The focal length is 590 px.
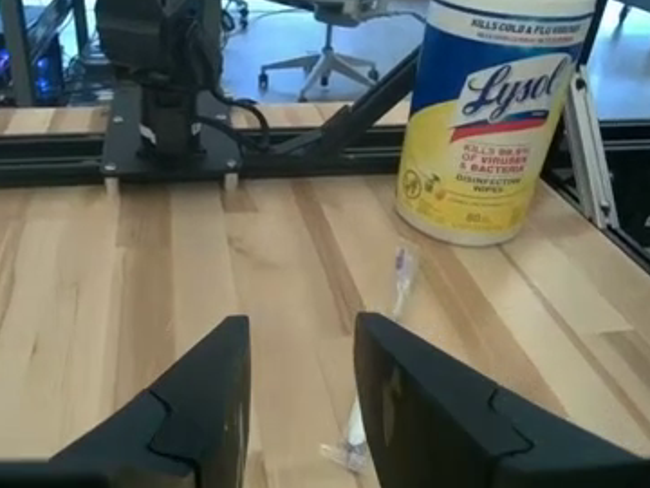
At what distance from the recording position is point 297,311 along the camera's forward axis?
1.316 ft

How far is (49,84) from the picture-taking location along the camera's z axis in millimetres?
1980

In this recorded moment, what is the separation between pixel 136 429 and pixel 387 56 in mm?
3493

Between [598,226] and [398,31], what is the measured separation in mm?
3499

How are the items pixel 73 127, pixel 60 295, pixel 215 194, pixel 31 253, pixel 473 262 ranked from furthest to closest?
pixel 73 127 → pixel 215 194 → pixel 473 262 → pixel 31 253 → pixel 60 295

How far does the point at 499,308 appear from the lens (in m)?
0.43

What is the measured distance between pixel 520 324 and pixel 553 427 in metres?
0.36

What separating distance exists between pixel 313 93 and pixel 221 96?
253.2cm

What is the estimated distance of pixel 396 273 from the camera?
17.15 inches

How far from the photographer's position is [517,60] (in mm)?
400

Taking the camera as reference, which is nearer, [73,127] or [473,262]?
[473,262]

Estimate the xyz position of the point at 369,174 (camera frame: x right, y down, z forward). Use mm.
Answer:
(41, -68, 576)

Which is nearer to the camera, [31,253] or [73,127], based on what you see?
[31,253]

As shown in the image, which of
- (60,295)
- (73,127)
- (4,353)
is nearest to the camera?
(4,353)

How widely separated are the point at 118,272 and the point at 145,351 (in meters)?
0.09

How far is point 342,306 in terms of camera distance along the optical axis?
0.41 meters

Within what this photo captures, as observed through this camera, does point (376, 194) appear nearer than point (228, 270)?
No

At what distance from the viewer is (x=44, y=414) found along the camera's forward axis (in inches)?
12.07

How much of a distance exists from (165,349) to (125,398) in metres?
0.04

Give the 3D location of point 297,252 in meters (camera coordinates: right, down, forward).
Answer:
(-0.023, 0.006, 0.458)

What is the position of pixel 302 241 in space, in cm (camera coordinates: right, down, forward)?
(-1.9, -0.2, 47.1)

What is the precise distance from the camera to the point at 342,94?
2.92m

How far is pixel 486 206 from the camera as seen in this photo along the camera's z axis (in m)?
0.46
